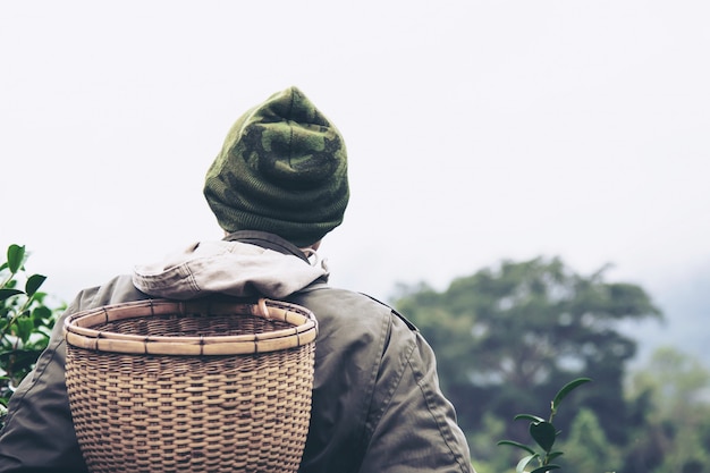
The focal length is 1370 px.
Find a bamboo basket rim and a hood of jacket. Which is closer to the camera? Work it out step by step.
Bamboo basket rim: pixel (191, 344), depth ≈ 174.6 cm
Hood of jacket: pixel (233, 268), depth ≈ 196.2 cm
Compare the depths: 174.6 < 196.2
Closer to the camera: bamboo basket rim
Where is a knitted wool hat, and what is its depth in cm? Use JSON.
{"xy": [280, 171], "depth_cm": 215.3}
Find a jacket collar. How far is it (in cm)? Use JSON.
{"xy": [267, 242], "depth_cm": 218.5}
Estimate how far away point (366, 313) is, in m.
2.062
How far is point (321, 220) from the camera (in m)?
2.236
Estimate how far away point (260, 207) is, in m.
2.190
